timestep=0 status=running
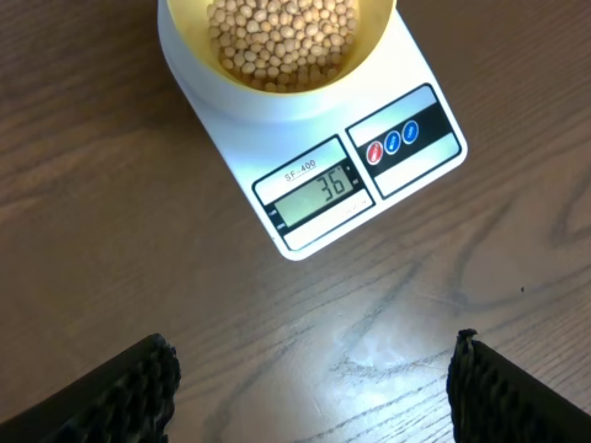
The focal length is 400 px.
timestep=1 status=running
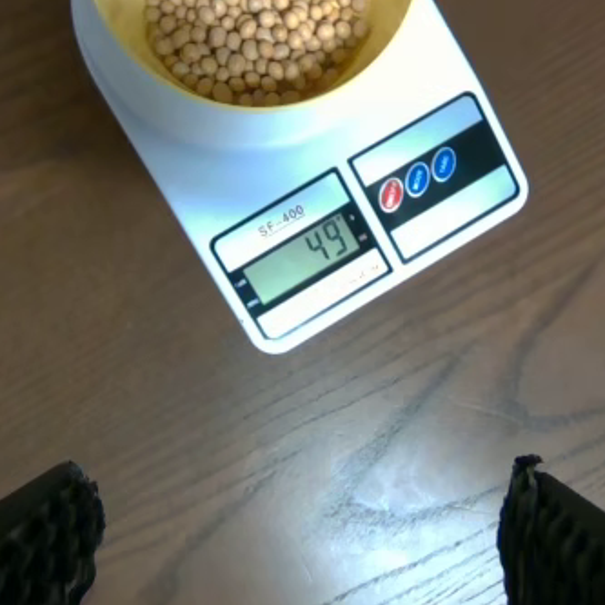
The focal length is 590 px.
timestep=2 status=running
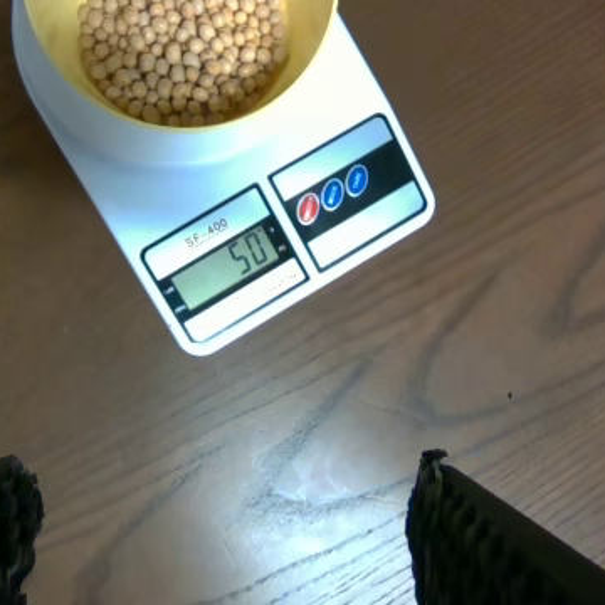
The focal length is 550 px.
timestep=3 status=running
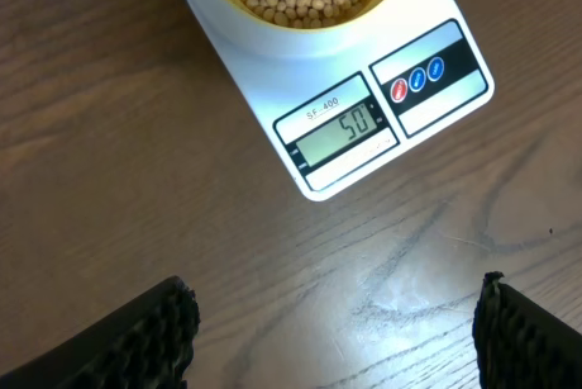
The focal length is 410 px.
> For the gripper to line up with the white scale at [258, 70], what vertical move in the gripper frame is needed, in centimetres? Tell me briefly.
1.0 cm up.
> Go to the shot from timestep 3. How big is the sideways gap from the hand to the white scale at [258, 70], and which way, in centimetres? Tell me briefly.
Roughly 5.1 cm to the left.
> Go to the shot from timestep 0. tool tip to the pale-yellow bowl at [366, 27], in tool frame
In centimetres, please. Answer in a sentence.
The pale-yellow bowl at [366, 27] is 2.9 cm to the right, 7.2 cm up and 19.1 cm forward.
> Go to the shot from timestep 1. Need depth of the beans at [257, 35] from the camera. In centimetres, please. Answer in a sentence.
Its depth is about 23.2 cm.
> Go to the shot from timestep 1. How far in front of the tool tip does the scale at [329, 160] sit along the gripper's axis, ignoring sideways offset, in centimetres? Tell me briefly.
Looks like 19.6 cm.
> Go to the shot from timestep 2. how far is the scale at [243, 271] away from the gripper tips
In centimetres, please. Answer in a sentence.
That's about 18.3 cm.
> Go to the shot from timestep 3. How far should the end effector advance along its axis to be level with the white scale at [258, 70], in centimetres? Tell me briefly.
Approx. 18.7 cm.
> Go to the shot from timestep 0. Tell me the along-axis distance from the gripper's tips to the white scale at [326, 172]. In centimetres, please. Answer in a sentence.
The white scale at [326, 172] is 18.6 cm ahead.
